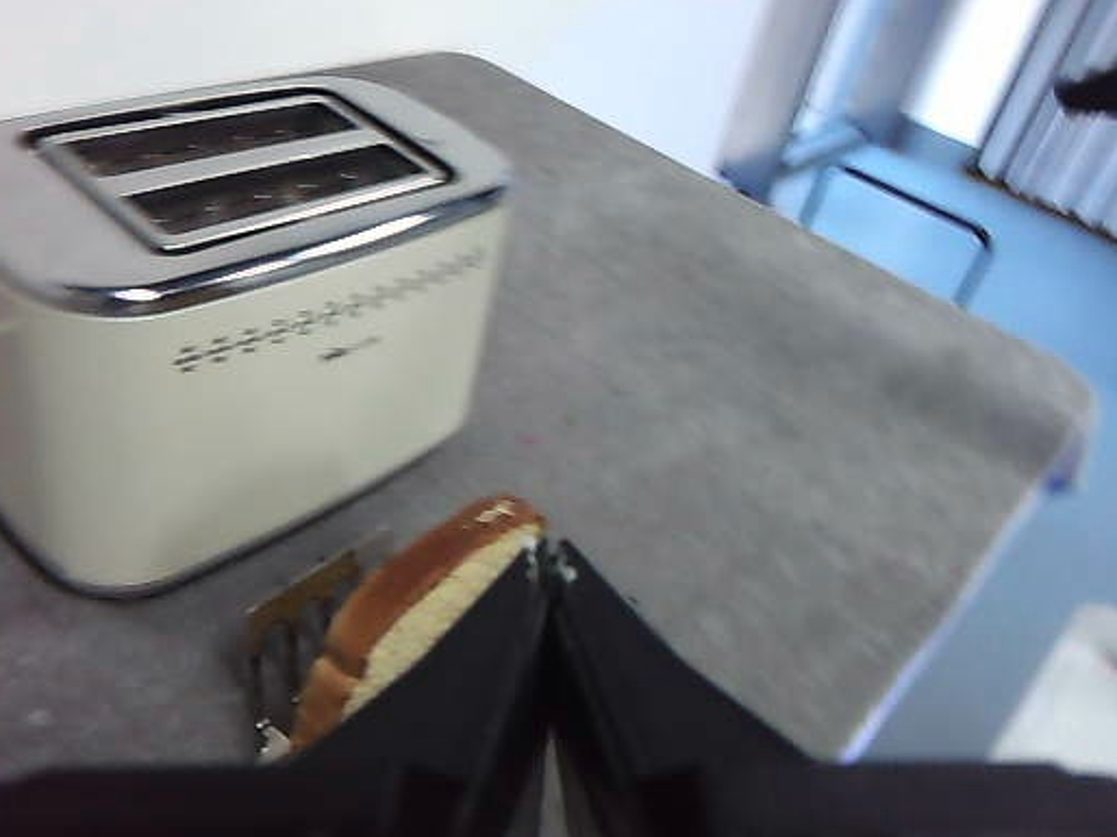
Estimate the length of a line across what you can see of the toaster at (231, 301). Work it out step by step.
Actual size ≈ 22.3 cm
Edge pixels: (197, 91), (270, 532)
Size in the image = sqrt((270 - 197)^2 + (532 - 91)^2) = 447 px
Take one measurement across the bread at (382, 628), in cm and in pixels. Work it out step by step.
Actual size ≈ 10.8 cm
Edge pixels: (298, 713), (513, 498)
Size in the image = sqrt((513 - 298)^2 + (713 - 498)^2) = 304 px
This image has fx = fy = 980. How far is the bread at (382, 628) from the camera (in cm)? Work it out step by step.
Depth = focal length * actual size / size in the image = 980 * 10.8 / 304 = 34.8 cm
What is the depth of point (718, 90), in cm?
176.3
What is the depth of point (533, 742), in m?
0.105
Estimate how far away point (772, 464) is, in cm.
65.5
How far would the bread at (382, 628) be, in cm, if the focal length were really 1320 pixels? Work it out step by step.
Depth = focal length * actual size / size in the image = 1320 * 10.8 / 304 = 46.9 cm
